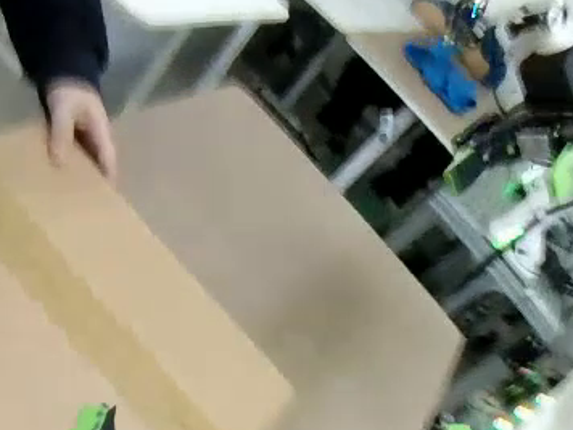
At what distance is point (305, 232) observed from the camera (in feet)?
2.82

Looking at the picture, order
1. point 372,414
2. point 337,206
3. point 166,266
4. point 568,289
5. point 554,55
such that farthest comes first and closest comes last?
point 568,289
point 337,206
point 372,414
point 166,266
point 554,55

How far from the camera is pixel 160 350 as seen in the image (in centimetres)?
44.6

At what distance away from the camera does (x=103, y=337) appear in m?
0.42

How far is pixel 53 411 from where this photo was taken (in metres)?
0.36

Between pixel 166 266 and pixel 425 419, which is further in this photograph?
pixel 425 419

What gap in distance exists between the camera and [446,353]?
88.4 centimetres

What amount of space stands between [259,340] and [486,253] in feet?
3.69

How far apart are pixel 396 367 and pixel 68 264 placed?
50.8 cm

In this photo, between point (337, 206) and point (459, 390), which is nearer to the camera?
point (337, 206)

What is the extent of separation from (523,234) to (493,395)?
622 millimetres

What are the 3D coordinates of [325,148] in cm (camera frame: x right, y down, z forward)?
(18.0, -29.9, 262.6)

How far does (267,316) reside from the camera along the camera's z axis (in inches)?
27.62

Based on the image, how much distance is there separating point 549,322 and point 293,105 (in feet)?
5.27

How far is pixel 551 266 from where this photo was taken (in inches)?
70.83

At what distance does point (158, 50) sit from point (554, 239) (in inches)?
57.99

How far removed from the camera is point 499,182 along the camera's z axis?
2039 millimetres

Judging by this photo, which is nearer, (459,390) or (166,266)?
(166,266)

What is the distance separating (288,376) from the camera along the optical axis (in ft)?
2.16

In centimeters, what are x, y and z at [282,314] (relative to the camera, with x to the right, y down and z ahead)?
(-0.4, 12.3, 71.7)

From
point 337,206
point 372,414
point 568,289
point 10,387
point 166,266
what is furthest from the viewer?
point 568,289

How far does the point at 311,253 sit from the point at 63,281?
17.95 inches

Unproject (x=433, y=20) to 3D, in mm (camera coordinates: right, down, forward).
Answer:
(630, -832, 2345)
